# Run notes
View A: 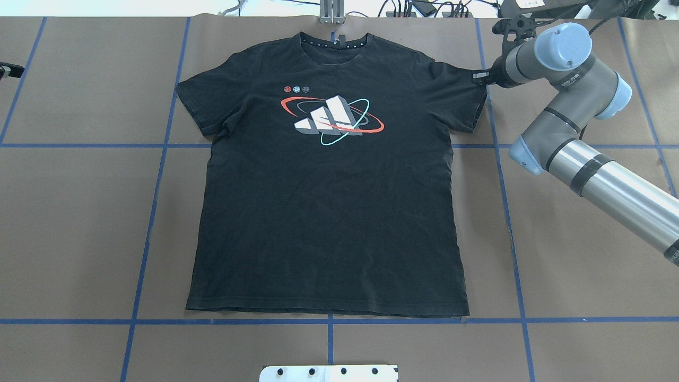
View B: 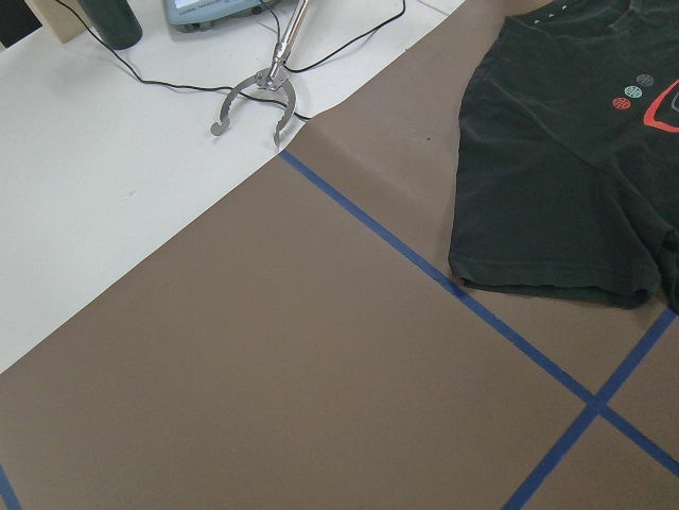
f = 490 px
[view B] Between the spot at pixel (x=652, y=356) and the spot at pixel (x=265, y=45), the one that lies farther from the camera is the spot at pixel (x=265, y=45).
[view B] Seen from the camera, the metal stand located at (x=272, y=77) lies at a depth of 29.2 inches.
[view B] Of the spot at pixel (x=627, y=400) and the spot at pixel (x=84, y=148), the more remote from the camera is the spot at pixel (x=84, y=148).
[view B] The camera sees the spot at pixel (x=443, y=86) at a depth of 23.0 inches.
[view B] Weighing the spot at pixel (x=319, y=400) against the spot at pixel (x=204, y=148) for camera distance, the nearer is the spot at pixel (x=319, y=400).
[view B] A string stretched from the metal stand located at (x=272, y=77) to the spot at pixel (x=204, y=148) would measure 5.8 inches.
